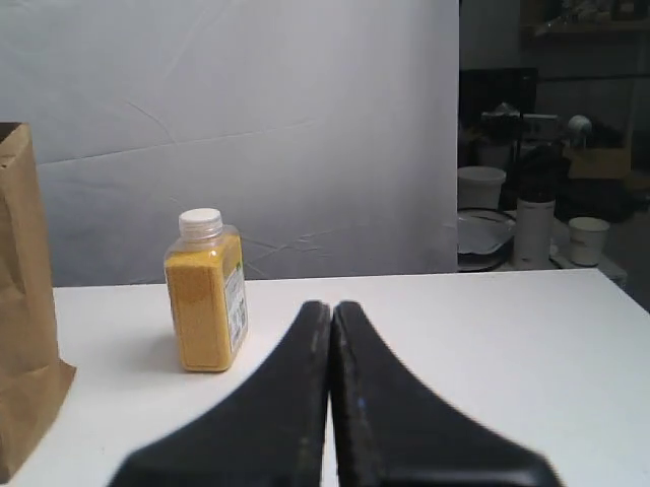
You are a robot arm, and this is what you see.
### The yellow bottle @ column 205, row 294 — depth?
477 mm

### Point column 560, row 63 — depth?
3735 mm

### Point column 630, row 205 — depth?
3354 mm

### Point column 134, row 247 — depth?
941 mm

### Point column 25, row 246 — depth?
394 mm

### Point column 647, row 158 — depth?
3840 mm

